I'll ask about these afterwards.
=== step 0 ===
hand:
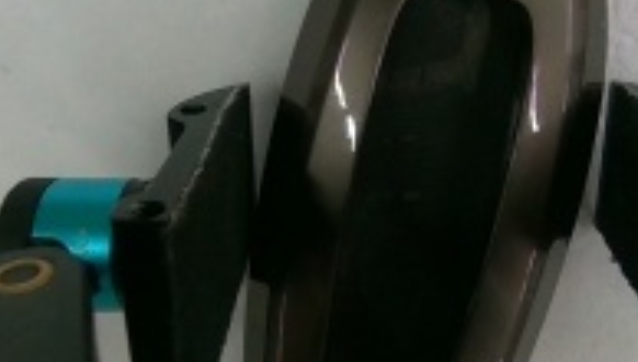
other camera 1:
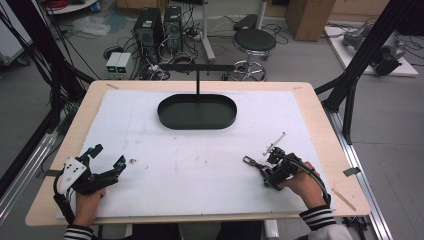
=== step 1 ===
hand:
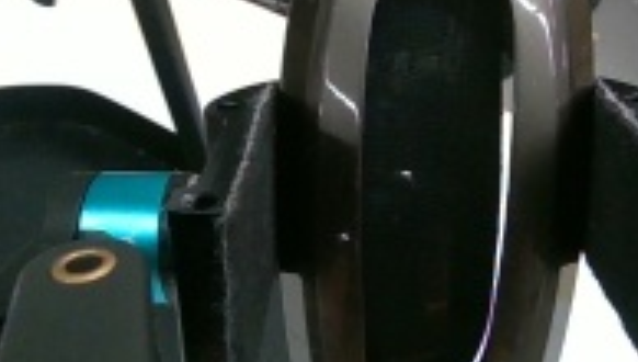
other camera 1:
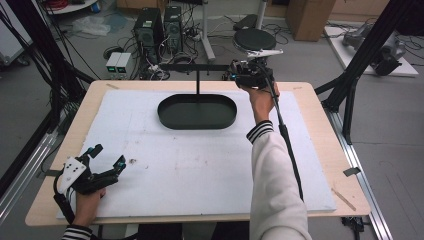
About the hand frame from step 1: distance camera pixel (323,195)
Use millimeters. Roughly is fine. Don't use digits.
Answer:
ninety-five millimetres
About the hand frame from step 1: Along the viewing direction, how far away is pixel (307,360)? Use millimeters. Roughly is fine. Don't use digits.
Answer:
one hundred eight millimetres
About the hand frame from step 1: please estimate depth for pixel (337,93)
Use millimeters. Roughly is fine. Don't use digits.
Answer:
ninety-two millimetres
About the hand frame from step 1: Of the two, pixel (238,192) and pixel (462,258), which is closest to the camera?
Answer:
pixel (238,192)
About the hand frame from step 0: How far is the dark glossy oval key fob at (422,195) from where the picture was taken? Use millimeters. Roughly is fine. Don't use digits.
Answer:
eighty-three millimetres
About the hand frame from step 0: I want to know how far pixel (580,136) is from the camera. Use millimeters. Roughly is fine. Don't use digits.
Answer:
eighty-one millimetres
